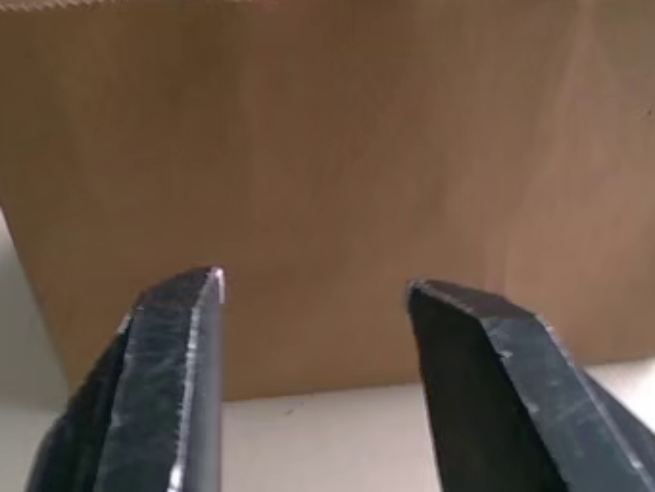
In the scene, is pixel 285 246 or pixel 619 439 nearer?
pixel 619 439

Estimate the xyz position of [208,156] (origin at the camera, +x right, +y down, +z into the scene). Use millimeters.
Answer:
(-28, -21, 175)

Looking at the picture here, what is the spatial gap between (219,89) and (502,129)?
68 millimetres

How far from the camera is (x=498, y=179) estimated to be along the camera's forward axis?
19.4 cm

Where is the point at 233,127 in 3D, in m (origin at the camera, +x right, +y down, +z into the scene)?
(-0.022, -0.027, 0.171)

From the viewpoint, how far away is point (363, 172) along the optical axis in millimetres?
185

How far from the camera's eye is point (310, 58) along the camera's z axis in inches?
6.43

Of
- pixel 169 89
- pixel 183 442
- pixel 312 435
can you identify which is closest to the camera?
pixel 183 442

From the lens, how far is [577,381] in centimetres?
7.1

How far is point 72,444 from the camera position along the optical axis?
62mm

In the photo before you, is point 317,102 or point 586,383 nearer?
point 586,383

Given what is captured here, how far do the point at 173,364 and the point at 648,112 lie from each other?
0.516ft

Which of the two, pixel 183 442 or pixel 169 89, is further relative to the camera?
pixel 169 89

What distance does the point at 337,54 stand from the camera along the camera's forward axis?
0.164m

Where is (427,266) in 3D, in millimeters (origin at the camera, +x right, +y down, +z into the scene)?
(26, 5, 208)

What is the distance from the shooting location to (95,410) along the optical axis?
65 millimetres

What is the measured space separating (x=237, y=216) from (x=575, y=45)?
0.287 ft

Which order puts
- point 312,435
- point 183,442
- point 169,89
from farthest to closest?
point 312,435
point 169,89
point 183,442

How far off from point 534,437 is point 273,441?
0.551 ft

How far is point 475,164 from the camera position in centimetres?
18.9

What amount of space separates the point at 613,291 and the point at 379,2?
0.118m

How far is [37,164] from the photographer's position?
0.562ft
